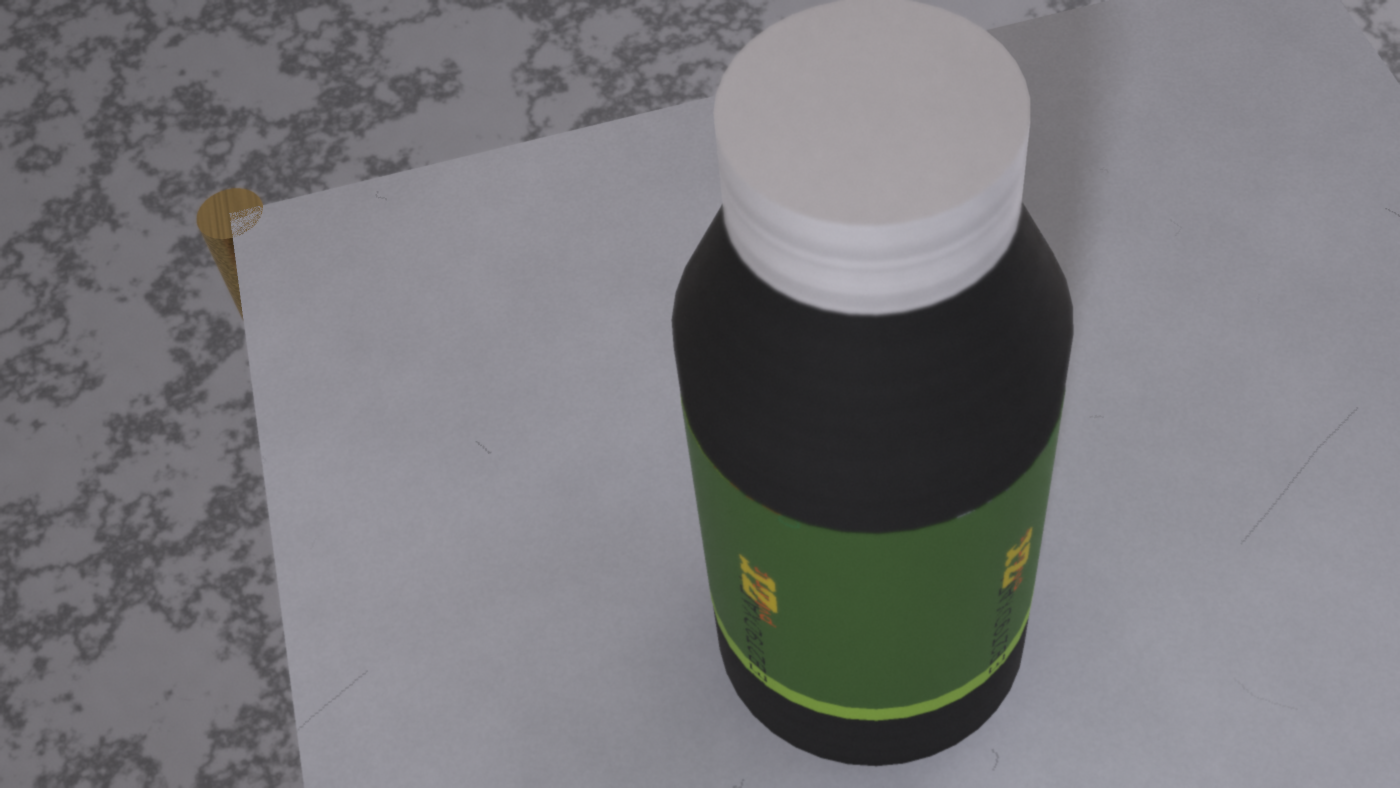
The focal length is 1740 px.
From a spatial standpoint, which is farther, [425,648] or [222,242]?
[222,242]

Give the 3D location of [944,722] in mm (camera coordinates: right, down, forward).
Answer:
(32, 44, 231)

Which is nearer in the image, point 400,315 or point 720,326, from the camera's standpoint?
point 720,326

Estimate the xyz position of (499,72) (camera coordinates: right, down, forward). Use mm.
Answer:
(-252, -404, 2187)

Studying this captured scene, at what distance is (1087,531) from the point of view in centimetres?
25.7

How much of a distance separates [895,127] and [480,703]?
0.393 ft

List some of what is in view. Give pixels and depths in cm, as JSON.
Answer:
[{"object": "bottle", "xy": [872, 379], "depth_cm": 17.3}]

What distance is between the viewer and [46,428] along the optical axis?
1918 mm

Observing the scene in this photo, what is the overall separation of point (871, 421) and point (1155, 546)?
95mm

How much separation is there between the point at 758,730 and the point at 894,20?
0.110 metres

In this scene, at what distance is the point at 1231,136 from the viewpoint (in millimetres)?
299

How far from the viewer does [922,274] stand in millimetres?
164

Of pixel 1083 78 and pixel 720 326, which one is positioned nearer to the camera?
pixel 720 326

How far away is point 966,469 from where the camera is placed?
0.181 meters

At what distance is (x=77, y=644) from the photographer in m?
1.757

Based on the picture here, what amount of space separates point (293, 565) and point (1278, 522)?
0.147 meters

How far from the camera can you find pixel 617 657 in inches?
9.87

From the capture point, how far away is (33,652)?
1.756 metres
